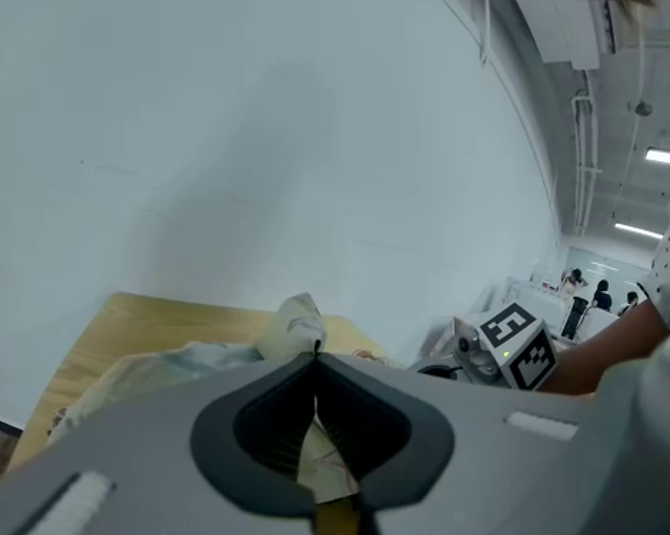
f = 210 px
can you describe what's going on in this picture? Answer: a dark gripper is reaching over a wooden table and seems to be holding up part of a pale cloth, with a big plain wall behind. on the right there's someone's arm beside a white device with black and white markers. further back, a few people are in a bright room with ceiling lights.
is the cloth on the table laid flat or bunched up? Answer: bunched up in part
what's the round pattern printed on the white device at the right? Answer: the pattern isn't round, it's made of square black and white markers.
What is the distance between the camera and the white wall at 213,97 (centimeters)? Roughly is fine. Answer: roughly 31 cm
